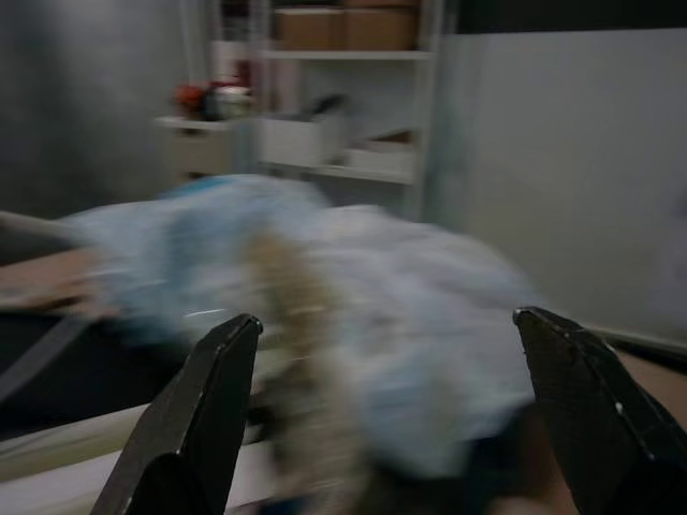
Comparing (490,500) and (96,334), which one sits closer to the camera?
(490,500)

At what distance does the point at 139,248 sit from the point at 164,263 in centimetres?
2.0

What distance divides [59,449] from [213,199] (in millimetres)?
176

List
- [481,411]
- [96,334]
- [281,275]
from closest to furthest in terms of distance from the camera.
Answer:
[481,411] → [281,275] → [96,334]

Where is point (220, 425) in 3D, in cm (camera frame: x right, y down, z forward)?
(-2.3, 3.0, 7.8)

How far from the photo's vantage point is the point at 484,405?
218 mm

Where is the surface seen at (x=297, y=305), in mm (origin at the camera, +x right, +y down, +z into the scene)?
(-26, 24, 231)

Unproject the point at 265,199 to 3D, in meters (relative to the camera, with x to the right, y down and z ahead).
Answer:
(-0.064, -0.048, 0.342)

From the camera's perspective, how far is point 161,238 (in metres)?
0.284

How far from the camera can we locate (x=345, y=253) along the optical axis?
27.8 centimetres

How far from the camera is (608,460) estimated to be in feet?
0.239

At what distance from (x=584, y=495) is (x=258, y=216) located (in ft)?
0.920

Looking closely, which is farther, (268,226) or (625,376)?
(268,226)

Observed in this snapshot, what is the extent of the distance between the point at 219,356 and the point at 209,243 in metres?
0.228

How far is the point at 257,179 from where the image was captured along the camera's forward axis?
359mm

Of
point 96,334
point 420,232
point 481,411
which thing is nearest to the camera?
point 481,411

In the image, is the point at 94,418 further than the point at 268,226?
No

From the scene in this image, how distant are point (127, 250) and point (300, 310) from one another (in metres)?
0.131

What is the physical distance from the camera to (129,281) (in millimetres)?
266

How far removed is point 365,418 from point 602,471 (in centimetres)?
12.2

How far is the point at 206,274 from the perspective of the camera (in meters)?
0.286

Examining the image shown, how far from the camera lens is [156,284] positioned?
270 millimetres

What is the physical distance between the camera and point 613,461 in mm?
72
